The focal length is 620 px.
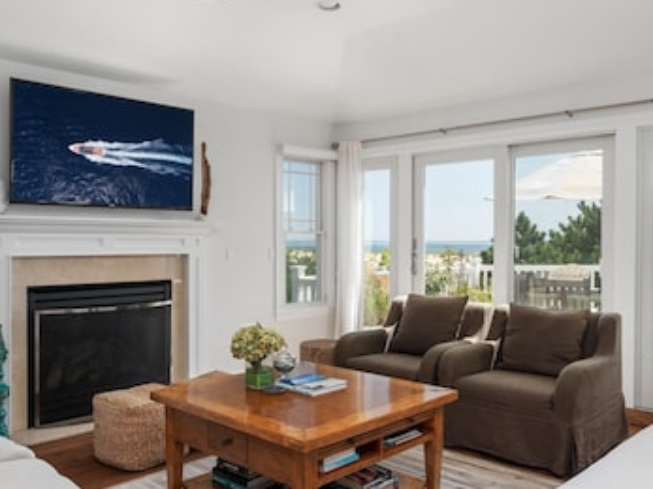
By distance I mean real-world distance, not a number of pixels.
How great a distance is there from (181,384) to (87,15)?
88.7 inches

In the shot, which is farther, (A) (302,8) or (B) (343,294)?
(B) (343,294)

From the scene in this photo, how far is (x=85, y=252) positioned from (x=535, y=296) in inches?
137

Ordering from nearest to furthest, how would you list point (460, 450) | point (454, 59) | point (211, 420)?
point (211, 420) < point (460, 450) < point (454, 59)

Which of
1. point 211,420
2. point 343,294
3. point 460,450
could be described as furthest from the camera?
point 343,294

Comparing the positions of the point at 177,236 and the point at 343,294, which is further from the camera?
the point at 343,294

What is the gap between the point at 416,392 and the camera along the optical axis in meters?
2.96

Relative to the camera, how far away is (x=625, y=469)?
7.32 ft

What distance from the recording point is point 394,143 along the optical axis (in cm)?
583

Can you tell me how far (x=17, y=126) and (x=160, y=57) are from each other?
1.06 meters

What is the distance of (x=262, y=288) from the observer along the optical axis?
218 inches

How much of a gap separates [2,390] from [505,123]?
4.14 metres

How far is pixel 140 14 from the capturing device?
3.78 meters

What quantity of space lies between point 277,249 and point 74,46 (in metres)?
2.44

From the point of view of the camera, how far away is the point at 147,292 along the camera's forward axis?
4640mm

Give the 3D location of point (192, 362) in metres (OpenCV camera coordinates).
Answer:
(-1.05, 0.93, 4.85)

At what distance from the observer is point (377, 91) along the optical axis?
5.28 metres

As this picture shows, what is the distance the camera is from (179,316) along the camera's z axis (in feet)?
15.9

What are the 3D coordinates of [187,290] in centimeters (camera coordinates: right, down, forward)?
(-110, 36, 486)

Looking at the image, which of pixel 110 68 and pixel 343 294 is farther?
pixel 343 294

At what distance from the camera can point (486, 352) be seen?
160 inches

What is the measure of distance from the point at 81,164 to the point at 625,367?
4104mm

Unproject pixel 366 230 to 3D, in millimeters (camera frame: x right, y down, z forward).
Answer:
(385, -137, 6153)
